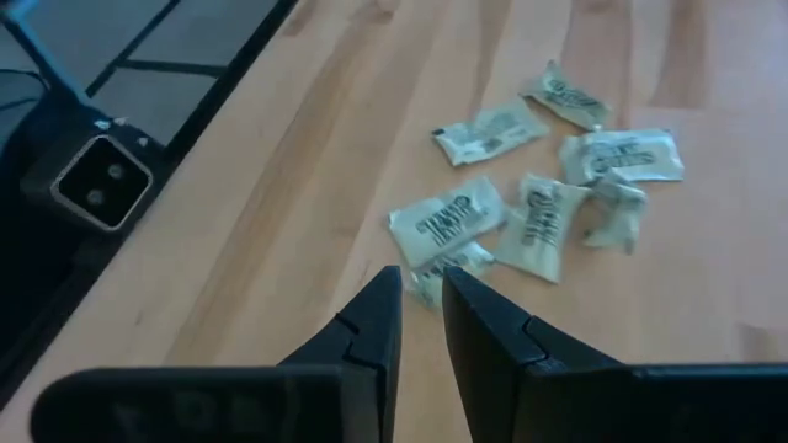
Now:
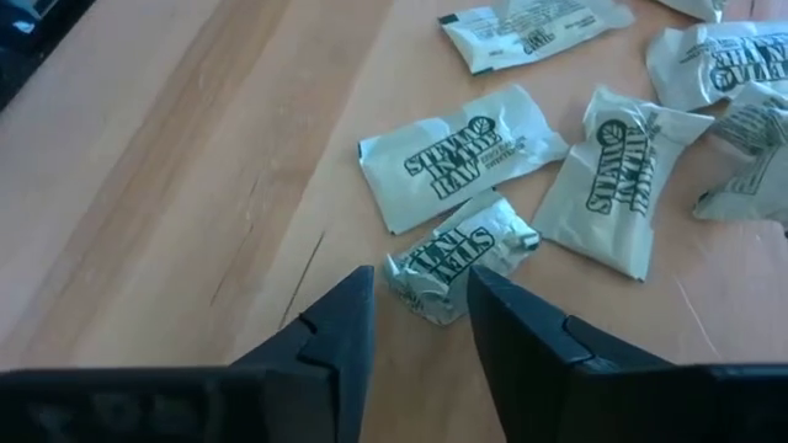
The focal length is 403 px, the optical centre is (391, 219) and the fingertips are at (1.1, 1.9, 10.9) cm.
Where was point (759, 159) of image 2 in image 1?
[613, 211]
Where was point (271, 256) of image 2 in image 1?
[336, 281]
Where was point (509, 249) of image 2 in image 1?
[476, 264]
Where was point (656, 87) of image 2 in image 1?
[563, 170]
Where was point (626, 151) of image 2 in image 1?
[542, 209]
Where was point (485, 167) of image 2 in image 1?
[465, 227]
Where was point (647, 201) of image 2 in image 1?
[555, 237]
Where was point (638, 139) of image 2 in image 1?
[548, 202]
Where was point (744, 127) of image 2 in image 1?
[606, 194]
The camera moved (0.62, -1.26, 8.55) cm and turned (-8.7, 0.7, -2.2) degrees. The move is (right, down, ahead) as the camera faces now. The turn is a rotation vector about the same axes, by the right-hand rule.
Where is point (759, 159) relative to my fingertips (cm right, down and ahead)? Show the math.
Same point in image 1: (613, 211)
Lens distortion: small
Corrected for the turn = (613, 211) rotated by (8.7, -0.7, 2.2) degrees = (611, 158)
Parallax in x = 611 - 759 = -148 px
Pixels from centre = 611 - 391 = 220 px
Depth = (focal length × move right - pixels from centre × move ahead) / parallax = (403 × 0.62 - 220 × 8.55) / (-148) = (249.86 - 1881) / (-148) = -1631.14 / (-148) = 11.0 cm
Right of the camera ≈ 10.2 cm
Down from the camera ≈ -1.7 cm
Offset = (right, down, depth) - fingertips = (10.2, -1.7, 11.0) - (1.1, 1.9, 10.9) = (9.1, -3.6, 0.1) cm
Is that point where the fingertips would close? no
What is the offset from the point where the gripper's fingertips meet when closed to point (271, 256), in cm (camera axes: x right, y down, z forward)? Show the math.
Same point in image 1: (336, 281)
Lens distortion: small
Corrected for the turn = (336, 281) rotated by (8.7, -0.7, 2.2) degrees = (330, 217)
Parallax in x = 330 - 271 = 59 px
Pixels from centre = 330 - 391 = -61 px
Depth = (focal length × move right - pixels from centre × move ahead) / parallax = (403 × 0.62 - (-61) × 8.55) / 59 = (249.86 - (-521.55)) / 59 = 771.41 / 59 = 13.1 cm
Right of the camera = (x - centre x) × depth / focal length = (271 - 391) × 13.1 / 403 = -3.9 cm
Down from the camera = (y - centre y) × depth / focal length = (256 - 219) × 13.1 / 403 = 1.2 cm
Offset = (right, down, depth) - fingertips = (-3.9, 1.2, 13.1) - (1.1, 1.9, 10.9) = (-5.0, -0.7, 2.2) cm
Is that point where the fingertips would close? no
